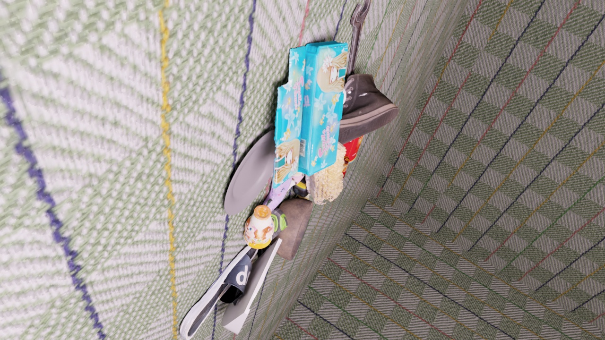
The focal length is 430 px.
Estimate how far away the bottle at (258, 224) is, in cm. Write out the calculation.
Edge pixels: (264, 205), (254, 248)
Real span parallel to the image plane ≈ 9.5 cm
Span in the image = sqrt((264 - 254)^2 + (248 - 205)^2) = 44 px
Distance from the camera = focal length * real span / span in the image = 430 * 9.5 / 44 = 92.8 cm
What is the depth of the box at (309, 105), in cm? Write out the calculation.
Edge pixels: (316, 42), (304, 174)
Real span parallel to the image plane ≈ 22.4 cm
Span in the image = sqrt((316 - 304)^2 + (174 - 42)^2) = 133 px
Distance from the camera = focal length * real span / span in the image = 430 * 22.4 / 133 = 72.4 cm
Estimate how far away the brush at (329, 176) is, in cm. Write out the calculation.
Edge pixels: (346, 150), (307, 189)
Real span parallel to the image plane ≈ 12.8 cm
Span in the image = sqrt((346 - 307)^2 + (189 - 150)^2) = 55 px
Distance from the camera = focal length * real span / span in the image = 430 * 12.8 / 55 = 100.1 cm
